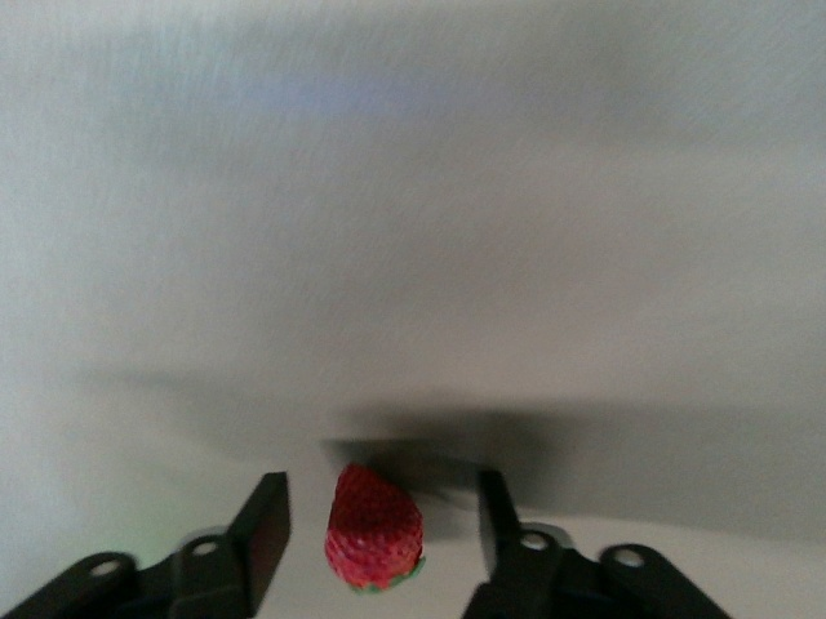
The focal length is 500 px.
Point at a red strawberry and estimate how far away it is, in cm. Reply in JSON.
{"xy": [374, 529], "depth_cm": 14.6}
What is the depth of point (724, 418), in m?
0.124
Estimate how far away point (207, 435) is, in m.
0.180
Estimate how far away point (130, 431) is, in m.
0.191
